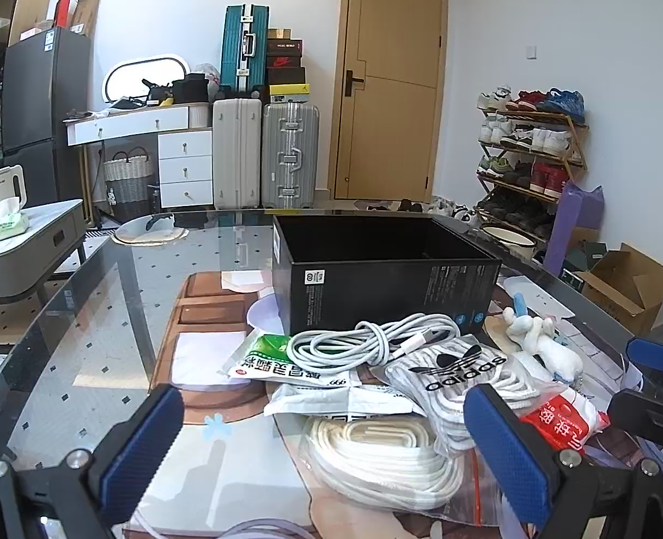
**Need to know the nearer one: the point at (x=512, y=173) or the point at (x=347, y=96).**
the point at (x=512, y=173)

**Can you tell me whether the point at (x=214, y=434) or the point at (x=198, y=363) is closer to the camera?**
the point at (x=214, y=434)

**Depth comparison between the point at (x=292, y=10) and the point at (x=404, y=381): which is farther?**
the point at (x=292, y=10)

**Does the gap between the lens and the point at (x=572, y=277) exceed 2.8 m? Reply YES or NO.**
NO

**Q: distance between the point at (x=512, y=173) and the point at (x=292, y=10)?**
about 1.93 m

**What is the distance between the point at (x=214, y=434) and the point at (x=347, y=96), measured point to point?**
about 2.64 m

